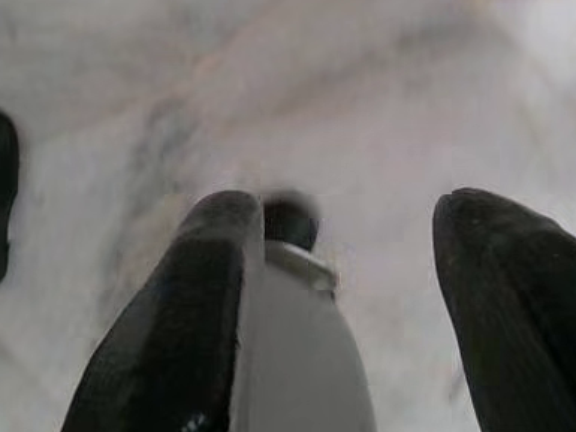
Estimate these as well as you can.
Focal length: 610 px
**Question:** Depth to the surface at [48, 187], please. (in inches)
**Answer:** I'd estimate 25.5 inches.

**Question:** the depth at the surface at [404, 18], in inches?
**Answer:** The surface at [404, 18] sits about 25.5 inches away.

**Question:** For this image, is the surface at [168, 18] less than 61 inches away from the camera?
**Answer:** yes

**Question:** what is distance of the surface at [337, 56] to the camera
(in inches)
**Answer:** It's roughly 25.8 inches from the lens.

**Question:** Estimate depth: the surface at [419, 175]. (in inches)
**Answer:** Roughly 25.1 inches from the viewpoint.

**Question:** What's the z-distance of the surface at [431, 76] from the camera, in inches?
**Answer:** Maybe 25.7 inches.

